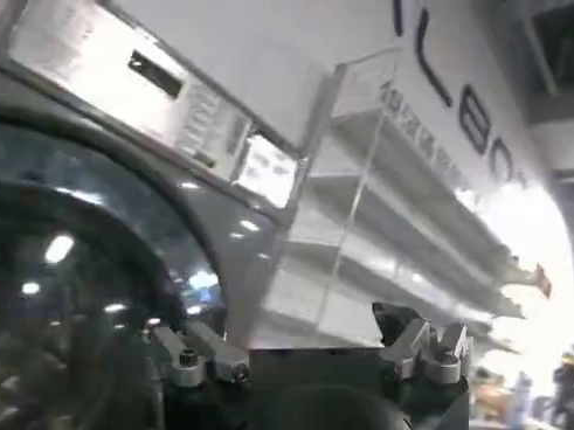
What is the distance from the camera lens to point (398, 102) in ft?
7.62

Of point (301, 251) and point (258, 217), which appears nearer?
point (258, 217)

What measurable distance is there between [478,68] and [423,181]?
157.1 centimetres

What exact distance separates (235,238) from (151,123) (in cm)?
19.4

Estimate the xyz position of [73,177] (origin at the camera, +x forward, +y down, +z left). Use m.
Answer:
(0.424, -0.042, 0.236)

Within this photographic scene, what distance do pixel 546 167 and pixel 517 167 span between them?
2.663ft

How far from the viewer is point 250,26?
1.61 m

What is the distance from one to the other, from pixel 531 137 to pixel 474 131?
4.094 ft

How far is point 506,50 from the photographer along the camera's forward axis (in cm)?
332.5

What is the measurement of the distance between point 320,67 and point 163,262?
1.62 metres

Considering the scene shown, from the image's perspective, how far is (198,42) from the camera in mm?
1456

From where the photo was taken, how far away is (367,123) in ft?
5.39

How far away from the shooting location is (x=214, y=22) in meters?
1.50

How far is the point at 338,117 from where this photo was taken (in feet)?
5.71

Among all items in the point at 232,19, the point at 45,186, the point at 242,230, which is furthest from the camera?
the point at 232,19

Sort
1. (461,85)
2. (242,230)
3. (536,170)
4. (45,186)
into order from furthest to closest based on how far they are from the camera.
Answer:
(536,170) > (461,85) > (242,230) > (45,186)

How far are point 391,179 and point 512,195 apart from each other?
2114mm

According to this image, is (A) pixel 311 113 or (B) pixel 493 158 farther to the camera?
(B) pixel 493 158

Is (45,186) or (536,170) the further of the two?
(536,170)

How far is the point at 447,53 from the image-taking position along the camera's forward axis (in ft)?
8.79

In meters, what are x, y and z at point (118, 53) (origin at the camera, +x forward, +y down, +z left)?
(0.428, -0.179, 0.186)

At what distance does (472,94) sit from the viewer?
116.30 inches

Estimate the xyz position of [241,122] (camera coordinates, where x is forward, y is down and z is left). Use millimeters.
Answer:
(549, -131, 65)
